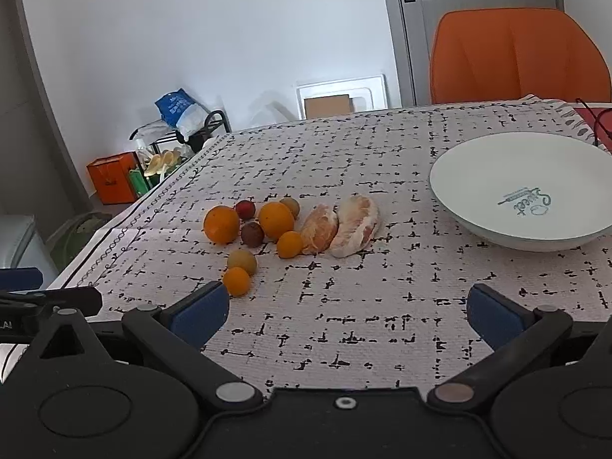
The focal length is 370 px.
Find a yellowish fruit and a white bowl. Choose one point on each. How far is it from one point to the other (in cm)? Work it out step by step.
Yellowish fruit: at (242, 261), depth ≈ 32.7 cm
White bowl: at (475, 166), depth ≈ 39.2 cm
Difference in the image plane ≈ 25.4 cm
Depth difference = 39.2 − 32.7 = 6.5 cm
Distance = √(difference in the image plane² + depth difference²) = √(25.4² + 6.5²) = 26.2 cm
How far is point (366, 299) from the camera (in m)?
0.282
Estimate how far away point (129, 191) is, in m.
2.279
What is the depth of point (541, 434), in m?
0.042
